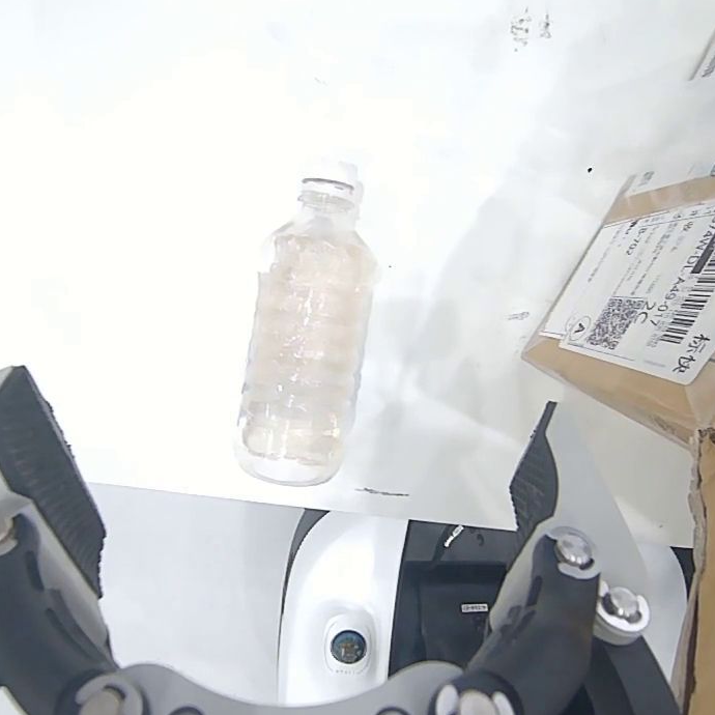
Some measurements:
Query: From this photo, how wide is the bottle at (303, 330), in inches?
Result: About 2.6 in
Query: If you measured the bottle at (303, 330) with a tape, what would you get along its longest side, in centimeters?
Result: About 20.2 cm
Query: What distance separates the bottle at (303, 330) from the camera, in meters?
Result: About 0.271 m
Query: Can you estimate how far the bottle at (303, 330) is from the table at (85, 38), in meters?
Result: About 0.225 m
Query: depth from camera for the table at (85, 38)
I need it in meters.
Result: About 0.291 m
